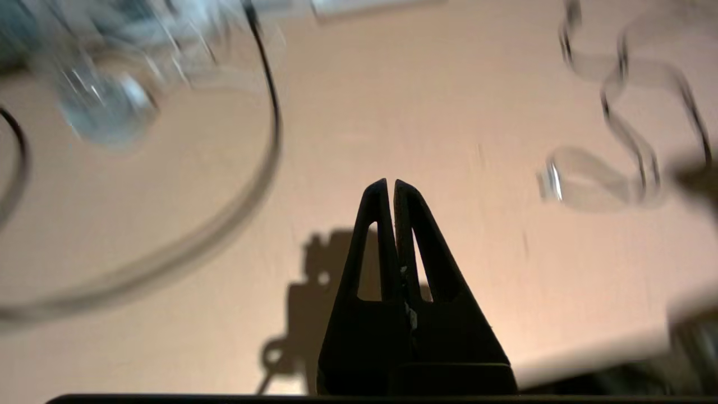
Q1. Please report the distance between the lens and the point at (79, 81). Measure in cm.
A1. 44.2

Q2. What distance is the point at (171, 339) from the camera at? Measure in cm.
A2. 32.8

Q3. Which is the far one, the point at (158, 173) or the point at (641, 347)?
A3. point at (158, 173)

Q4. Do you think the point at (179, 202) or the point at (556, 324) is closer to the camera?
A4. point at (556, 324)

